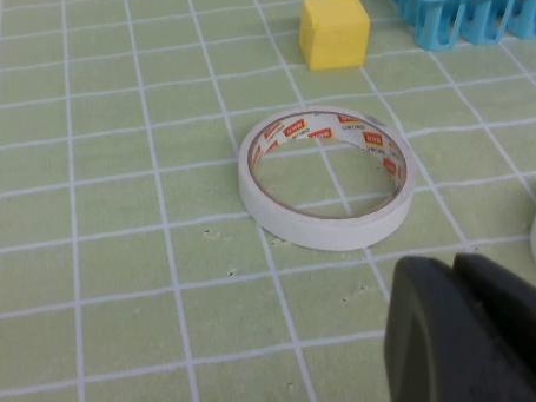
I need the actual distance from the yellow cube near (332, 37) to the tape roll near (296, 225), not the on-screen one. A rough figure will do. 15 cm
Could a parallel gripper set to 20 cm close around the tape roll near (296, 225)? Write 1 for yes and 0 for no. 1
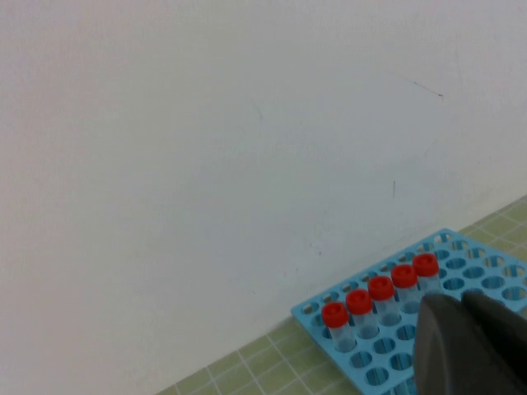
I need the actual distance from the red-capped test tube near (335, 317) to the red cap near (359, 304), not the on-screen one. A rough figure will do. 3 cm
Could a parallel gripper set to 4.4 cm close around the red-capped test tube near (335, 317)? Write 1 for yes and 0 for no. 1
